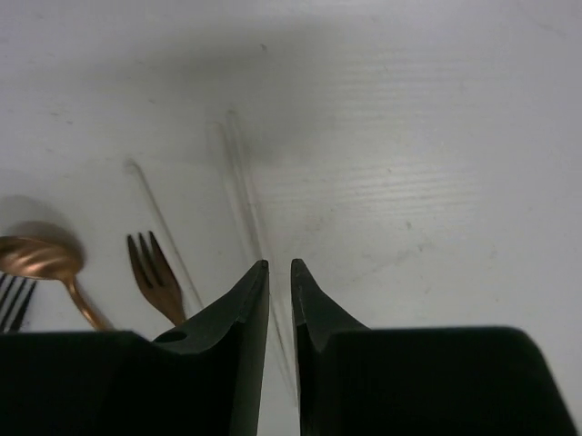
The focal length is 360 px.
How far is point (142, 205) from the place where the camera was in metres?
0.204

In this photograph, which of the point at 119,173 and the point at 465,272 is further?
the point at 465,272

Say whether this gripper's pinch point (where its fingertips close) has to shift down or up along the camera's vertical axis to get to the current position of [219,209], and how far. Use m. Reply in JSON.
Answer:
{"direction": "up", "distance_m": 0.026}

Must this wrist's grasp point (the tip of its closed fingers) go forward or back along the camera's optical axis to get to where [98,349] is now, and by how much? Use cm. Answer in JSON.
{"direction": "back", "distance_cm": 11.6}

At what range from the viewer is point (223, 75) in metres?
0.170

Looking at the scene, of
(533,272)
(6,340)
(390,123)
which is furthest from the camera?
(533,272)

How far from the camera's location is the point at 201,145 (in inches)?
7.36

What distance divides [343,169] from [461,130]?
0.205 ft

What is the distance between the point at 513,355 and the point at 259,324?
3.46 inches

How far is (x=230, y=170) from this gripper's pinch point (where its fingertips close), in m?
0.070

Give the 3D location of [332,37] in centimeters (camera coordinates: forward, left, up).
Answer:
(16.1, -1.8, 8.3)

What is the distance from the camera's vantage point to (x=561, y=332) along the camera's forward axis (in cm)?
24.9

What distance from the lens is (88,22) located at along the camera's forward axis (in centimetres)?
15.9

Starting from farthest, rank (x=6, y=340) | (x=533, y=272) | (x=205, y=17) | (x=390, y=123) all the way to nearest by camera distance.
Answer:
(x=533, y=272) > (x=390, y=123) > (x=205, y=17) > (x=6, y=340)

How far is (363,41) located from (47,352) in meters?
0.169

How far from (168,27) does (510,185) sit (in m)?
0.191

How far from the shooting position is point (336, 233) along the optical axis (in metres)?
0.212

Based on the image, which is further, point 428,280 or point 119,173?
point 428,280

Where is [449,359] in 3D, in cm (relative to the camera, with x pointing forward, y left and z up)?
(3.2, -1.4, -1.2)

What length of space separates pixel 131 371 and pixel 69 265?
218 millimetres

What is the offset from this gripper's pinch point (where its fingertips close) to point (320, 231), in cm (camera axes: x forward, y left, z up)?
(6.2, -2.1, 1.3)

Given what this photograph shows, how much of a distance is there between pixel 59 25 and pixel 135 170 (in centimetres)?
7.2

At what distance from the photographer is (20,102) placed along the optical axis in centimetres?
17.7

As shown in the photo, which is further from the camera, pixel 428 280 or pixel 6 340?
pixel 428 280

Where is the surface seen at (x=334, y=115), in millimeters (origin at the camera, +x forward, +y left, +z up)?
(179, -21, 52)

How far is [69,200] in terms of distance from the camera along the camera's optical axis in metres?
0.203

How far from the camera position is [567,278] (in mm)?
226
